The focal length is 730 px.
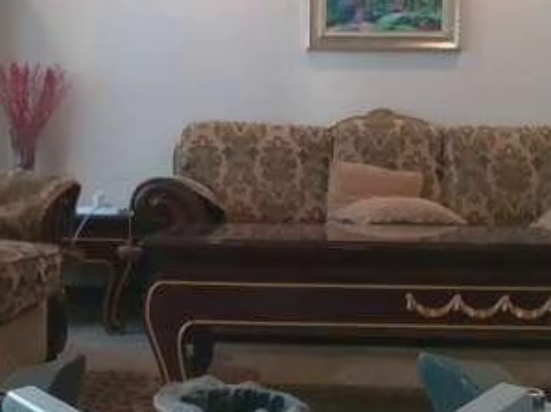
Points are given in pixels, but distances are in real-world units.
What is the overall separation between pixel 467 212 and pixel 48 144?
7.088 feet

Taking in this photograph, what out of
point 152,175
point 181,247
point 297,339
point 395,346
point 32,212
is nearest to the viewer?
point 181,247

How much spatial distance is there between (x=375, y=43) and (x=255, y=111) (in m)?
0.719

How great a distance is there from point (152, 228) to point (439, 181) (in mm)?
1479

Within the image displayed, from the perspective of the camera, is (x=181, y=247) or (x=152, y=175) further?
(x=152, y=175)

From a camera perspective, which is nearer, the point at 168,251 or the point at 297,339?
the point at 168,251

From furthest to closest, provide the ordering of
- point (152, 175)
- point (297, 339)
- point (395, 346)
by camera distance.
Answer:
point (152, 175)
point (395, 346)
point (297, 339)

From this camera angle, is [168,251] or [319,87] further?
[319,87]

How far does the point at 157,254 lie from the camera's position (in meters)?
1.668

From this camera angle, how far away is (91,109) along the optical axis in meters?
3.812

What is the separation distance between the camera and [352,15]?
384.9 cm

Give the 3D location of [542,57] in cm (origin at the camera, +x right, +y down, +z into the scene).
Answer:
(137.6, -77.1, 388.0)

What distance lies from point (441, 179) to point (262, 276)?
2.074m

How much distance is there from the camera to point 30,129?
3.652 metres

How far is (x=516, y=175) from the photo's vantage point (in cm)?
352.9

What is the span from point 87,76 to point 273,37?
1012mm

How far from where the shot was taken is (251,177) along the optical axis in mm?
3516

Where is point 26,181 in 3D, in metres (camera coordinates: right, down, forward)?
(-0.834, -0.083, 2.364)

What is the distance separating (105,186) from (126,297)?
913mm

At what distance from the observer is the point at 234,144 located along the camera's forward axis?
3.546 m

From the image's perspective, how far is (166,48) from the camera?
150.47 inches

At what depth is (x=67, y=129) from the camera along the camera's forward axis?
12.498 ft

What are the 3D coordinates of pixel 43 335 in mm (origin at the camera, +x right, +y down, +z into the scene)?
(-749, 418, 2278)
